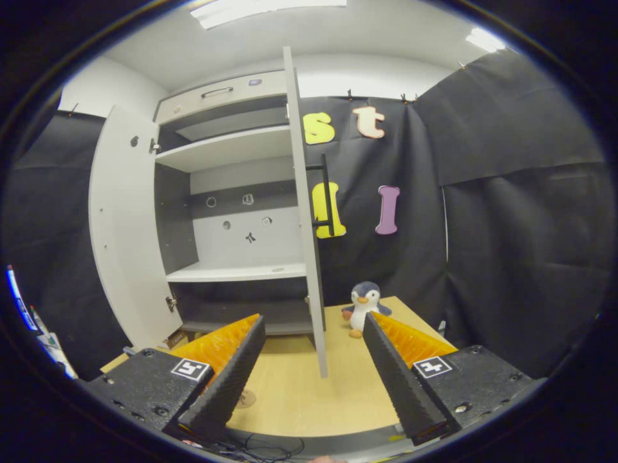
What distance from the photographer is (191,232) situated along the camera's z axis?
2.601ft

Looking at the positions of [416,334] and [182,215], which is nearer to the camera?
[416,334]

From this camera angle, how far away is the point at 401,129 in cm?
98.0

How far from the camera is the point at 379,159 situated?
1013 millimetres

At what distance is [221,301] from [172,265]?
0.349 meters

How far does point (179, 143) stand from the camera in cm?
65.4

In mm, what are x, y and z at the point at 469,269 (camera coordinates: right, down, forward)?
(855, 224, 833)

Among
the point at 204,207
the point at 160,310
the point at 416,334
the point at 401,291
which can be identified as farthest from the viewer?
the point at 401,291

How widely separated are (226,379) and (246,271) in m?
0.586

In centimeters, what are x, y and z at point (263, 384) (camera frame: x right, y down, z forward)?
(-12.2, 46.7, 39.7)

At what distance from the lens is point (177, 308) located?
0.567 metres

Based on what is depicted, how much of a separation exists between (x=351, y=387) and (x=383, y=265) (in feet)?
2.663

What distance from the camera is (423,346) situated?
8.3cm

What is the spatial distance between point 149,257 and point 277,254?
1.678ft

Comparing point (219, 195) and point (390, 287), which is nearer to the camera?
point (219, 195)

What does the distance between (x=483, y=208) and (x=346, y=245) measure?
2.446ft

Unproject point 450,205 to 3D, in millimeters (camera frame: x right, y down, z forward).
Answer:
(774, -167, 924)

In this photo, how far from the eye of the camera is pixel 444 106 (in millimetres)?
727

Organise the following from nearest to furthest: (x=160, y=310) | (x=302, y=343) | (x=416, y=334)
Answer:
(x=416, y=334), (x=160, y=310), (x=302, y=343)

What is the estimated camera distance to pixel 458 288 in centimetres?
91.1

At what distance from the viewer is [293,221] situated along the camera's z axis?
84.2 centimetres

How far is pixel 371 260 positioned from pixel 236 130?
0.987 meters

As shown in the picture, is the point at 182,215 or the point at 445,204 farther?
the point at 445,204
